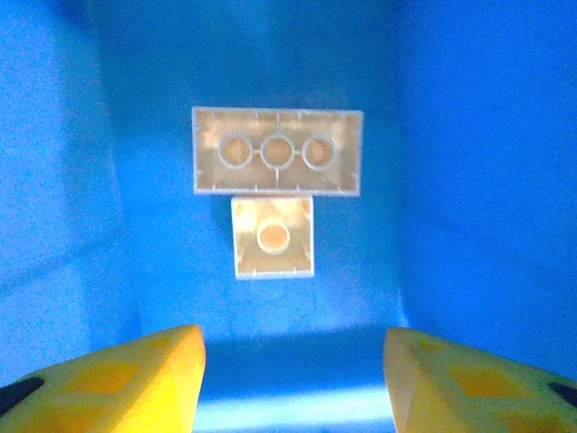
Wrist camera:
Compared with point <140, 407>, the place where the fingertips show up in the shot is higher.
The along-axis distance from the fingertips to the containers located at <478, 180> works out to 26 millimeters.
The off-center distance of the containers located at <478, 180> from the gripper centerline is 52 millimeters to the right.
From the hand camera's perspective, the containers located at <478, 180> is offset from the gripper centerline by 37 millimeters up.
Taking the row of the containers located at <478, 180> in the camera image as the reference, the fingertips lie below it.
